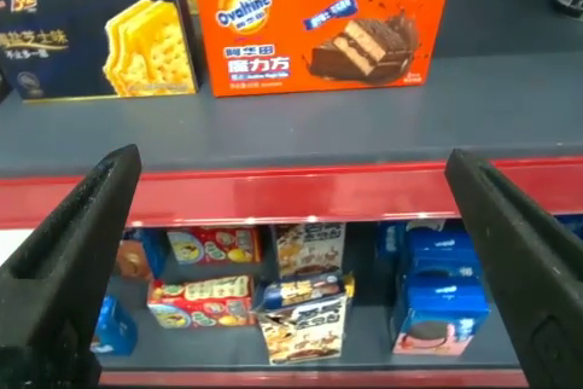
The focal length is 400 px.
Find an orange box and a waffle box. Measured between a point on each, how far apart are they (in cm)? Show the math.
Orange box: at (316, 24), depth ≈ 29.2 cm
Waffle box: at (83, 25), depth ≈ 29.8 cm
Gap across the image ≈ 17.6 cm
Depth gap = 29.8 − 29.2 = 0.6 cm
Straight-line distance = √(gap across the image² + depth gap²) = √(17.6² + 0.6²) = 17.6 cm
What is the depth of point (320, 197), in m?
0.284
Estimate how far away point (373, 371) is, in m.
0.588
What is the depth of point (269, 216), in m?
0.292
